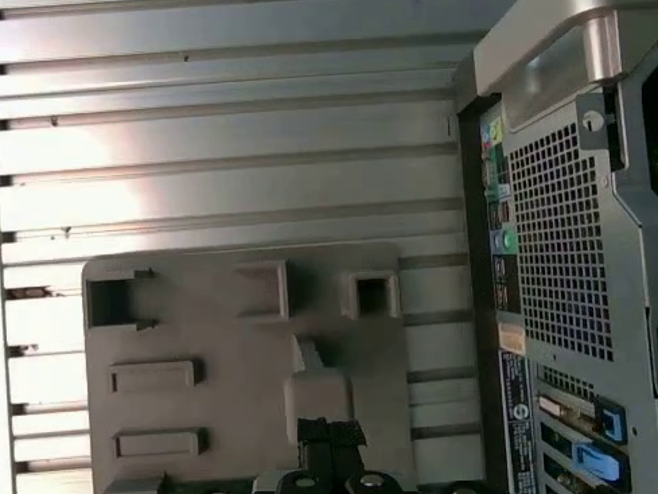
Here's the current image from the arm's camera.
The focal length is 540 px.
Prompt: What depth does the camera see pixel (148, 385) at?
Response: About 13.7 inches.

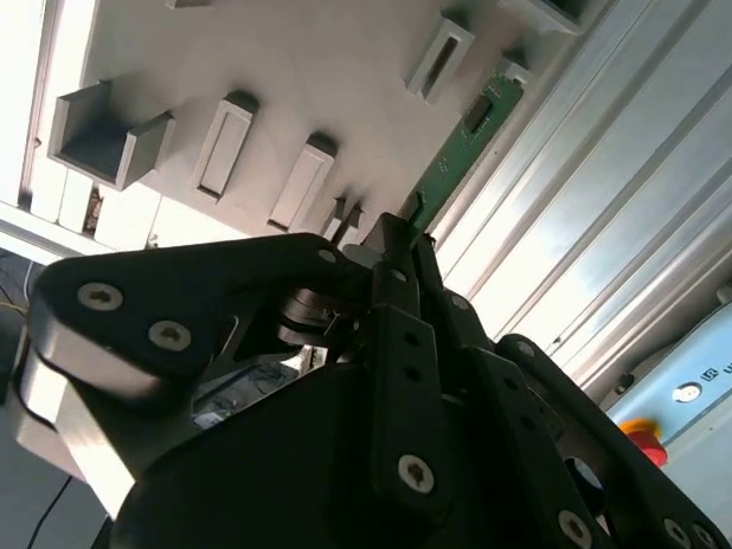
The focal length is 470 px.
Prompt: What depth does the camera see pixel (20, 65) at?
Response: About 9.8 inches.

